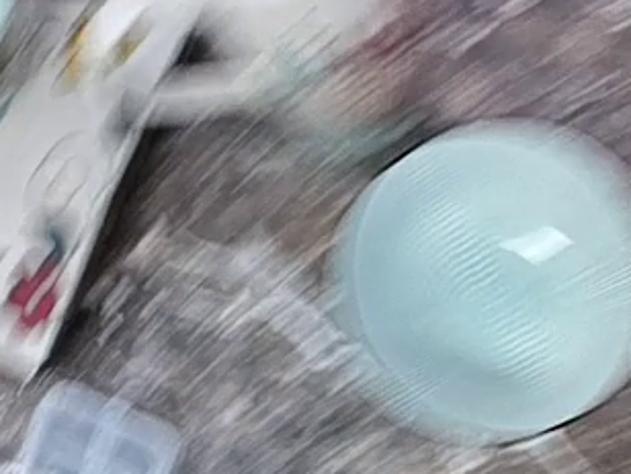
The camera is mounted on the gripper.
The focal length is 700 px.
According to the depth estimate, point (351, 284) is 25.1 centimetres from the camera.
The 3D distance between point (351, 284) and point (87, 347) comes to 14.5 centimetres.
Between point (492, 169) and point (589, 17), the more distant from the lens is point (589, 17).
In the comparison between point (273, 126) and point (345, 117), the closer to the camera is point (345, 117).
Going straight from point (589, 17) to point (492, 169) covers 12.9 centimetres.
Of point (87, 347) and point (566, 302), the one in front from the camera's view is point (566, 302).
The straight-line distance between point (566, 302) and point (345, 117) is 11.3 centimetres.
